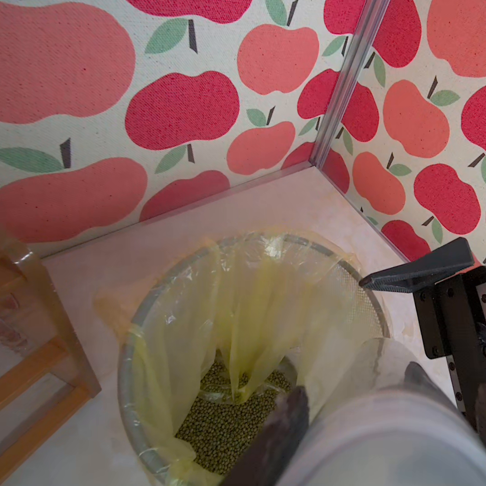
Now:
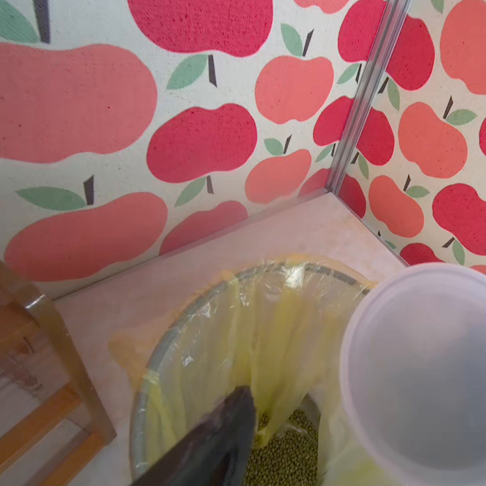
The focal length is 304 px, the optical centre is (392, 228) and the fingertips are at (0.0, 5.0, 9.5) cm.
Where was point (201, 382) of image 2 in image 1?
[184, 340]
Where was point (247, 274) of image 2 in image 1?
[228, 242]
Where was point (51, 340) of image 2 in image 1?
[38, 295]
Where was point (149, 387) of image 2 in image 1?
[134, 340]
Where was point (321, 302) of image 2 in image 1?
[299, 271]
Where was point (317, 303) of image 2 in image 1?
[295, 271]
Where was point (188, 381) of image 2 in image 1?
[171, 338]
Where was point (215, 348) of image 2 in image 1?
[197, 309]
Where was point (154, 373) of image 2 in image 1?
[139, 328]
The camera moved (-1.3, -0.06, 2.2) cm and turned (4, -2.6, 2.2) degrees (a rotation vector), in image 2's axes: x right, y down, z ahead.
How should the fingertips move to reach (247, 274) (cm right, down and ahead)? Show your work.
Match in image 1: (228, 242)
Lens distortion: small
Corrected for the turn = (228, 242) rotated by (-4, 2.6, -2.2) degrees = (245, 269)
Shift in y = 269 − 274 = -5 px, too small to triangulate
Depth by eye ≈ 29.6 cm
Right of the camera ≈ -14.0 cm
Down from the camera ≈ 4.2 cm
From the fingertips = (right, down, depth) − fingertips = (-14.0, 4.2, 29.6) − (0.0, 5.0, 9.5) = (-14.0, -0.8, 20.1) cm
Would the fingertips close on that exact spot? no
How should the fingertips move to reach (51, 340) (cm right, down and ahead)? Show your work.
Match in image 1: (38, 295)
Lens distortion: small
Corrected for the turn = (38, 295) rotated by (-4, 2.6, -2.2) degrees = (66, 327)
Shift in x = 66 − 51 = 15 px
Pixels from centre = 66 − 392 = -326 px
Depth = (focal length × move right − pixels from centre × move ahead) / shift = (304 × (-1.3) − (-326) × 2.2) / 15 = (-395.2 − (-717.2)) / 15 = 322 / 15 = 21.5 cm
Right of the camera ≈ -24.2 cm
Down from the camera ≈ 7.5 cm
From the fingertips = (right, down, depth) − fingertips = (-24.2, 7.5, 21.5) − (0.0, 5.0, 9.5) = (-24.2, 2.5, 12.0) cm
Would the fingertips close on that exact spot? no
